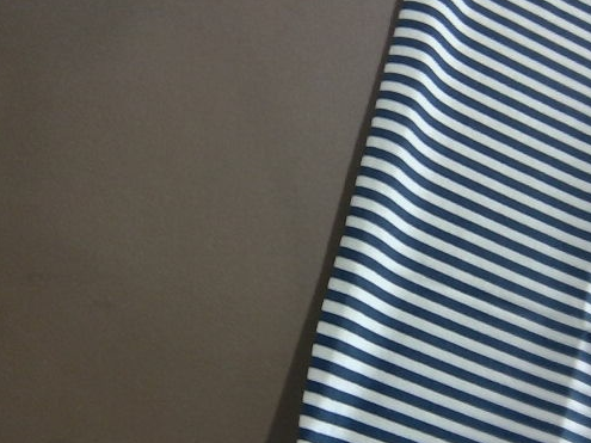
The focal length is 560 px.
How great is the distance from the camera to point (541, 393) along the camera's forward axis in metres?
0.18

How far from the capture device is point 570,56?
0.21 meters

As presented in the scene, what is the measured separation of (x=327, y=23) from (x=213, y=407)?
125 millimetres

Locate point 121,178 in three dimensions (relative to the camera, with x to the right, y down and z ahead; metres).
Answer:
(-0.052, -0.013, 0.163)

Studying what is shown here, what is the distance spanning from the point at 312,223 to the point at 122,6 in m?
0.09

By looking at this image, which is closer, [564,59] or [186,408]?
[186,408]

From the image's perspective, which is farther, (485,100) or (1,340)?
(485,100)

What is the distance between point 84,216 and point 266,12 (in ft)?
0.28

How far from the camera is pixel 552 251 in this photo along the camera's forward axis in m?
0.19

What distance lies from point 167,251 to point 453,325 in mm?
93

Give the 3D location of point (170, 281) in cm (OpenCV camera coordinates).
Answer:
(-3.7, 1.8, 16.2)

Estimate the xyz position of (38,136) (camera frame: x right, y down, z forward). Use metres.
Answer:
(-0.076, -0.025, 0.160)

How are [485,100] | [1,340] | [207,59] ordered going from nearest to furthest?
[1,340] → [207,59] → [485,100]

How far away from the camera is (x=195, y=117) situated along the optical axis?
16.9 centimetres

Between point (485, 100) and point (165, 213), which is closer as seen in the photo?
point (165, 213)

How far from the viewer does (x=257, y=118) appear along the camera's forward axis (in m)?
0.17

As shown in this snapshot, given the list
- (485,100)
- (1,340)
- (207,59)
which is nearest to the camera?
(1,340)

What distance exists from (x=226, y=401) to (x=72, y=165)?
83mm

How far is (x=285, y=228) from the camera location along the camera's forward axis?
170 mm

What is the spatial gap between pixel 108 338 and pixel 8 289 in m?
0.03

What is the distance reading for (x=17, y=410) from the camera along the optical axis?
0.492ft

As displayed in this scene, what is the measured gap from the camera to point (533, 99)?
0.654ft

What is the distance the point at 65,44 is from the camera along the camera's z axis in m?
0.16
